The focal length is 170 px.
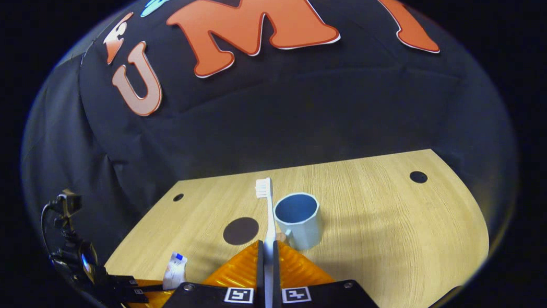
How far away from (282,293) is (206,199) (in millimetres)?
560

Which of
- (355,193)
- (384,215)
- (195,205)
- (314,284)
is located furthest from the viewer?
(195,205)

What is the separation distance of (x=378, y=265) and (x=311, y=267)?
23.8cm

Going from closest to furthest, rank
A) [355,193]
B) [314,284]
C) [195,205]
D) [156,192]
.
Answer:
[314,284] → [355,193] → [195,205] → [156,192]

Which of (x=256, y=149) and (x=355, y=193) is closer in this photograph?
(x=355, y=193)

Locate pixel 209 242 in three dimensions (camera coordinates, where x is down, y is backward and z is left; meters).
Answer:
(0.260, -0.357, 0.168)

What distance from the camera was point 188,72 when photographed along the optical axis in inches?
14.78

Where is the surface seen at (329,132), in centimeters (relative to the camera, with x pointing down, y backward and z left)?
(-7.2, -45.1, -15.7)

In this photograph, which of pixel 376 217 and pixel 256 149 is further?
pixel 256 149

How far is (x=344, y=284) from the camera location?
55 millimetres

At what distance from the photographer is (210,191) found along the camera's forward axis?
589mm

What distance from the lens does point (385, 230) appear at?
0.254 m

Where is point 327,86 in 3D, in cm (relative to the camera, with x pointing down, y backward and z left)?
(-18.6, -36.1, -13.0)

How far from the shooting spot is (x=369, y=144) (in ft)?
1.483

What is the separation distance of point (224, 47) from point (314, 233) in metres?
0.499

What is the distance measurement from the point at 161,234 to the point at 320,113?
660 mm

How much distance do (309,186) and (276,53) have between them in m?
0.406

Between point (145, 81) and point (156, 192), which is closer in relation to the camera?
point (145, 81)

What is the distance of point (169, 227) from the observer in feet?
1.457

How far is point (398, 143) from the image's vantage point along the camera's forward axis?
41.8cm

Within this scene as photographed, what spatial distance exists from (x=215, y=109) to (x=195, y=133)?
0.143 metres

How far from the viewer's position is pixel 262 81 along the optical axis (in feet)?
1.250

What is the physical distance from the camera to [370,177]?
41.5 centimetres
